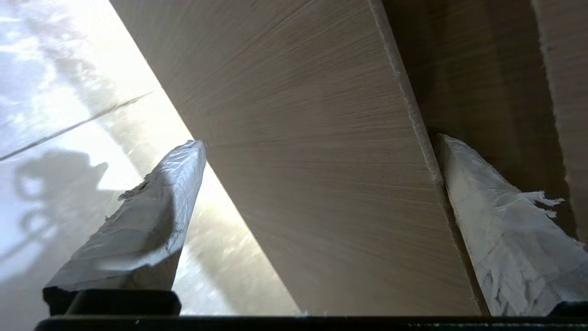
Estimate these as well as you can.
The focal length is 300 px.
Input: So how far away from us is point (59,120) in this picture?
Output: approximately 49.4 centimetres
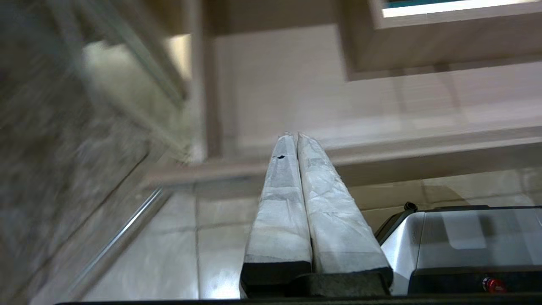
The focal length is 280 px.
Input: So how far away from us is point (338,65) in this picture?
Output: approximately 50.4 centimetres
